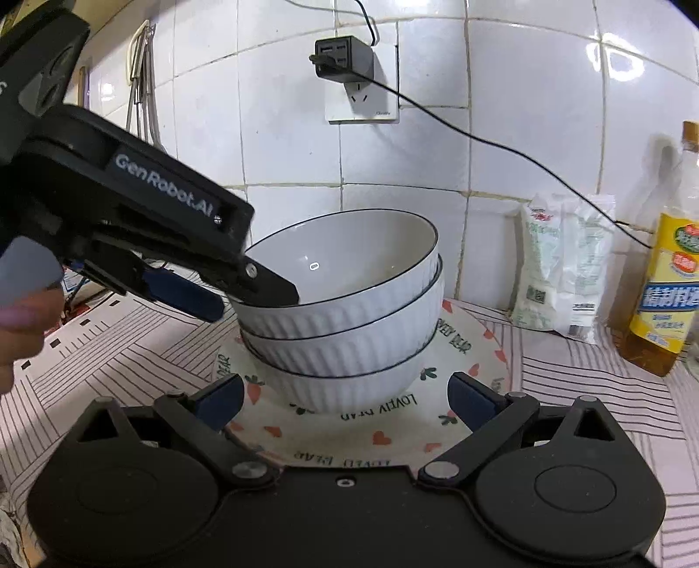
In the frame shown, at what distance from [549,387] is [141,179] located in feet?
0.996

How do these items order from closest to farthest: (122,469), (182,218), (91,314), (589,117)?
(122,469) → (182,218) → (589,117) → (91,314)

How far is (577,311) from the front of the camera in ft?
0.859

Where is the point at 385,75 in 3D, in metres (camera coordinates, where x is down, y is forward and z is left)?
(-0.262, 0.307, -0.044)

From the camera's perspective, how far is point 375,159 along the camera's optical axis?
14.27 inches

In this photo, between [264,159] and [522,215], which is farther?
[264,159]

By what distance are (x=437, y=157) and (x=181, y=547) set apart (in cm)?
37.8

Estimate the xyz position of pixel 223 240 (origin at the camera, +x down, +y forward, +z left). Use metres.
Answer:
(-0.022, 0.111, 0.045)

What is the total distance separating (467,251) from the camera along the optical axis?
0.357 meters

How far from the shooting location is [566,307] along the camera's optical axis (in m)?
0.266

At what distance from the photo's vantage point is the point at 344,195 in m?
0.399

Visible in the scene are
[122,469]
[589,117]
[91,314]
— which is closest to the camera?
[122,469]

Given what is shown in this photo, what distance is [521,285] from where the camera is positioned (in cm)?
30.7

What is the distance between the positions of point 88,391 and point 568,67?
59.1 cm

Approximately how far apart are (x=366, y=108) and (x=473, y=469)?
38.3 cm

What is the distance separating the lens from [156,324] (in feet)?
1.111

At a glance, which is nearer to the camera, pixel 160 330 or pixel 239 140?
pixel 160 330

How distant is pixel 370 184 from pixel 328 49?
173 mm

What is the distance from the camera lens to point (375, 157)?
1.185 ft

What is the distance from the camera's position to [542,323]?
28.9 cm

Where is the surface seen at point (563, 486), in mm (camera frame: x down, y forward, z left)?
(35, 43, -40)

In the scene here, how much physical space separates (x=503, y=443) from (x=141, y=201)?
12.6 centimetres
